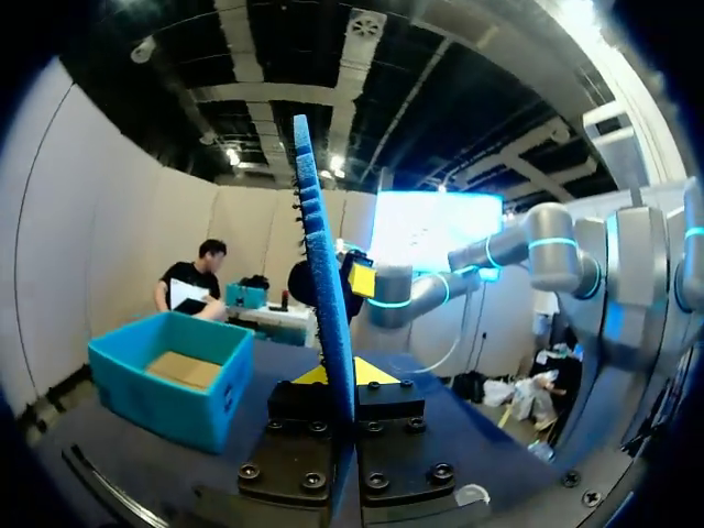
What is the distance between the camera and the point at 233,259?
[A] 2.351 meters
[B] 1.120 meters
A
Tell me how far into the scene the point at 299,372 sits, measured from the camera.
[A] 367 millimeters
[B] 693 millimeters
B
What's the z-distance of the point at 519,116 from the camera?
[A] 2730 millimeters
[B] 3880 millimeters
A
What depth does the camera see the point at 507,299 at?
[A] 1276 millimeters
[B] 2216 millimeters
B
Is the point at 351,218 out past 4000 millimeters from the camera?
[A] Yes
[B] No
B
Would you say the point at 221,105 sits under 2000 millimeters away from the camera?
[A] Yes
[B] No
B
